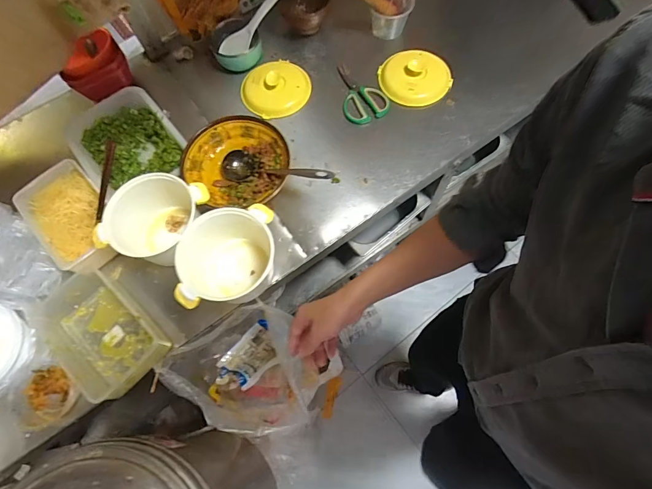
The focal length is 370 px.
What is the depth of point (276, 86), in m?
0.882
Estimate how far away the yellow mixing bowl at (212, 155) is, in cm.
80.5
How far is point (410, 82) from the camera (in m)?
0.883
